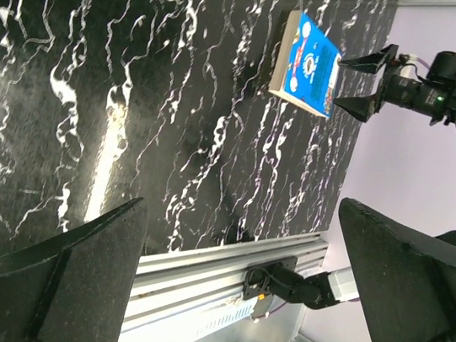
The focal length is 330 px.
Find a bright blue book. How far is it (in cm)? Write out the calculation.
Position in the image: (305, 72)
Opposite edges: (298, 106), (319, 29)
Size in pixels = sqrt((319 - 298)^2 + (106 - 29)^2) = 80 px
Physical size ≈ 13.7 cm
Depth = focal length * physical size / size in pixels = 330 * 13.7 / 80 = 56.5 cm
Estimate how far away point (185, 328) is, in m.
0.53
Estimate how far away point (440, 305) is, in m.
0.07
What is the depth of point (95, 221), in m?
0.11
